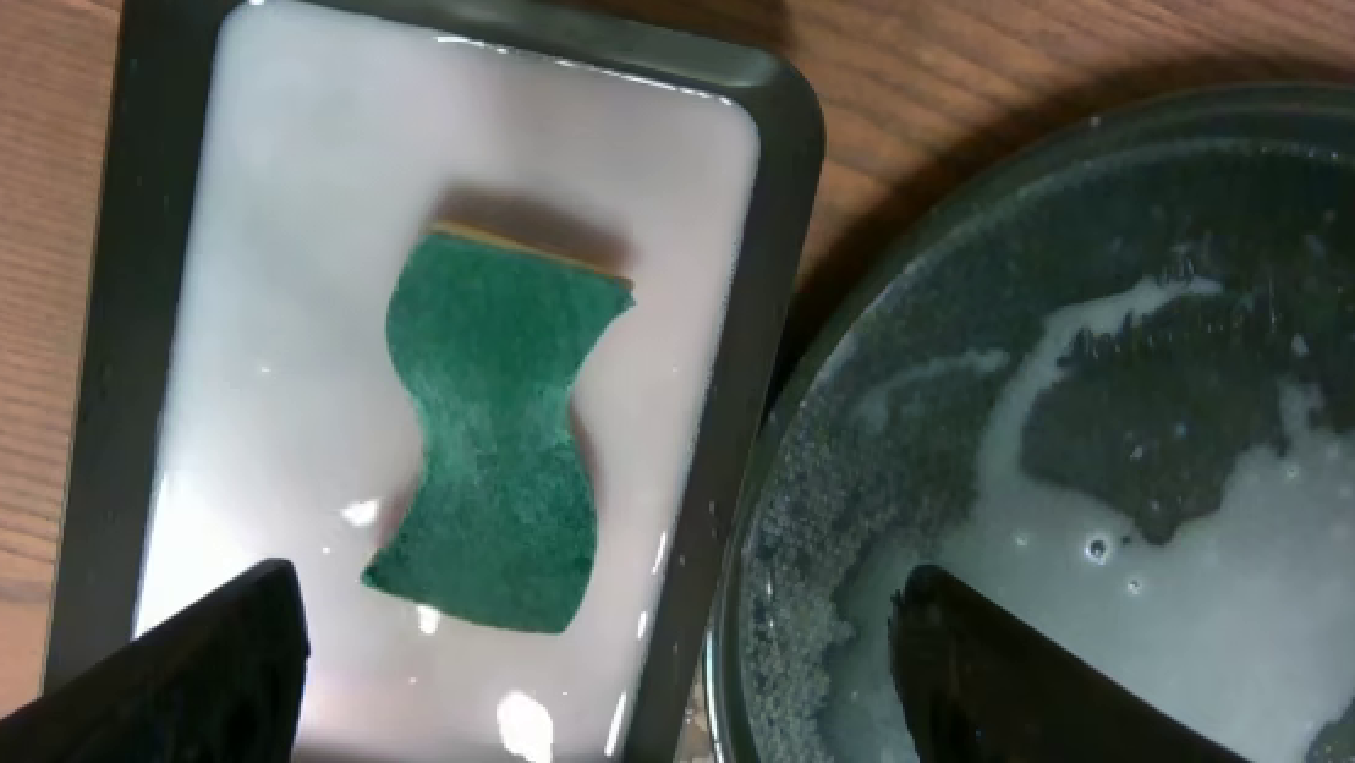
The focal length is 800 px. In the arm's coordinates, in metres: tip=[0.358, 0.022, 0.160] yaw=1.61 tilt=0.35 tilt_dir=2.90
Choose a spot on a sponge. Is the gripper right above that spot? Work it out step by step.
Sponge: pixel (505, 309)
Spot straight below the gripper: (550, 381)
Error right in the image: about -0.013 m
Error up in the image: about 0.022 m
Image right, in the arm's axes = (cos(yaw), sin(yaw)) = (cos(1.61), sin(1.61)) = (-0.039, 0.999)
Image up, in the arm's axes = (-sin(yaw), cos(yaw)) = (-0.999, -0.039)
Move = error right * image right + error up * image up = -0.013 * (-0.039, 0.999) + 0.022 * (-0.999, -0.039) = (-0.021, -0.014) m
Target = tip + move = (0.358, 0.022) + (-0.021, -0.014) = (0.337, 0.008) m
Distance to move = sqrt((-0.021)^2 + (-0.014)^2) = 0.025 m
Lined up (within 0.02 m)? 0.025 >= 0.02, so no
